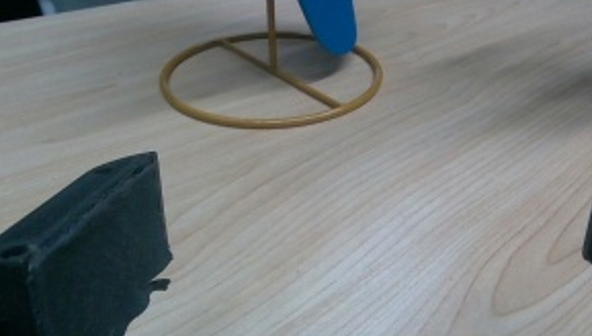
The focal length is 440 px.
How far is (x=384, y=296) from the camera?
0.166 meters

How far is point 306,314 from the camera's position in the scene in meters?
0.162

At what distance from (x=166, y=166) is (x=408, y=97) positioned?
162 millimetres

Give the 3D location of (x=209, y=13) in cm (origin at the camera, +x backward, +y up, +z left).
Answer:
(-45.2, 15.6, 8.6)

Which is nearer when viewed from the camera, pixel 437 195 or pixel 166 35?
pixel 437 195

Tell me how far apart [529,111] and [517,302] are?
0.529 feet

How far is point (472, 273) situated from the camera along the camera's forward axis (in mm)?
172

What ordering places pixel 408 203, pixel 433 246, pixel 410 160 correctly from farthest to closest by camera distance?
pixel 410 160 > pixel 408 203 > pixel 433 246

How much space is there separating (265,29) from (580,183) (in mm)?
295

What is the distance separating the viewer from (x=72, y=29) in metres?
0.418

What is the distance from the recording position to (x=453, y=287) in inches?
6.59

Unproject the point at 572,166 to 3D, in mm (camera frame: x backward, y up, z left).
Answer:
(-226, 0, -149)

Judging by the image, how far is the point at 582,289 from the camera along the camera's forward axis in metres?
0.163

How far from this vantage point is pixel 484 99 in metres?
0.292

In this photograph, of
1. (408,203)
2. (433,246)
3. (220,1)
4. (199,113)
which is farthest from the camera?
(220,1)

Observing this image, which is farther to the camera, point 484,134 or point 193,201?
point 484,134

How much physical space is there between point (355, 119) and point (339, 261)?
0.115 meters

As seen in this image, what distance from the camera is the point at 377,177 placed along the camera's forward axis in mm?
225

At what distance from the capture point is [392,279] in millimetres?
172

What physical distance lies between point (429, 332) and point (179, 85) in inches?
9.42

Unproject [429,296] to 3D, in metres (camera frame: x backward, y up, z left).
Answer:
(-0.165, -0.048, -0.050)

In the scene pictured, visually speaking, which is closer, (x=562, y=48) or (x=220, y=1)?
(x=562, y=48)

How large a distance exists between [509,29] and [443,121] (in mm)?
204
